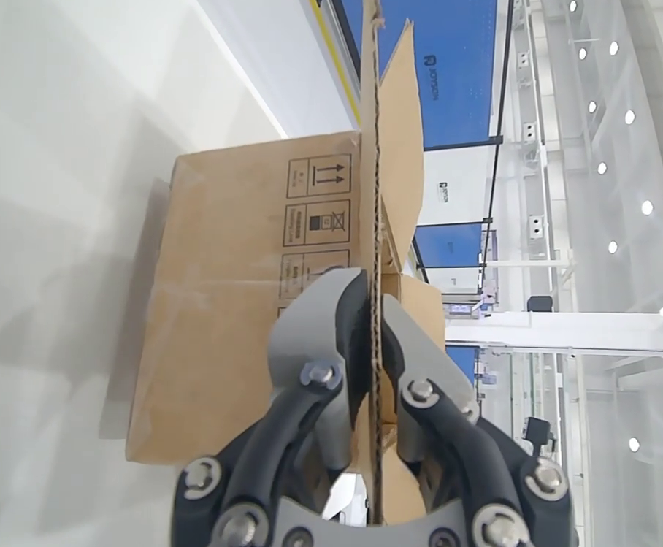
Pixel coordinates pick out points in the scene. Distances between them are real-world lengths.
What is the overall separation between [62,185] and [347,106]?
8.823ft

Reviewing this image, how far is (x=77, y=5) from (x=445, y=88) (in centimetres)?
270.3

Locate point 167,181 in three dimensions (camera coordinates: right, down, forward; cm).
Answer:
(-14.6, -8.2, 33.2)

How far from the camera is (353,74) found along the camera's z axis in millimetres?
2688

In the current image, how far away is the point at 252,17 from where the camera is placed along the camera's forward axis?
153.4 cm

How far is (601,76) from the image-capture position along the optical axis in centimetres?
539.7

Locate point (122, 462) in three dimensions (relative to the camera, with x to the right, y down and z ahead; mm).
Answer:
(-162, 146, 271)

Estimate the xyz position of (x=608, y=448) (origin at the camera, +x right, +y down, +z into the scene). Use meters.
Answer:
(4.324, 2.735, 4.722)

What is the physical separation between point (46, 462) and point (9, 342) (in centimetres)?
8.2

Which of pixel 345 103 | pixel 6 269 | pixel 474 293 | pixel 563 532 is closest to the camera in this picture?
pixel 563 532

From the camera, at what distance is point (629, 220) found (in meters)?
4.67

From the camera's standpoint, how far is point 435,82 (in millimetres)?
2486

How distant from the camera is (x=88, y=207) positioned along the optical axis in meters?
0.27

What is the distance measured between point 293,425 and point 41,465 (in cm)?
24.6

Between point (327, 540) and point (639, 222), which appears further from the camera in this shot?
point (639, 222)

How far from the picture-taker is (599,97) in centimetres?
552.8

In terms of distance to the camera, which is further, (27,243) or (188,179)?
(188,179)

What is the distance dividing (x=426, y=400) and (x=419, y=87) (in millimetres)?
2876

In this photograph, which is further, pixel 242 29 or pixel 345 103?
pixel 345 103

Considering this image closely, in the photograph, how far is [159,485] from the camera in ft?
0.98

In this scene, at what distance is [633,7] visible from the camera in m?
4.63

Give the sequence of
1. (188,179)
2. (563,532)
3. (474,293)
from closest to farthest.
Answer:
(563,532) → (188,179) → (474,293)

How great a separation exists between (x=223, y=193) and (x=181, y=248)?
0.05 metres
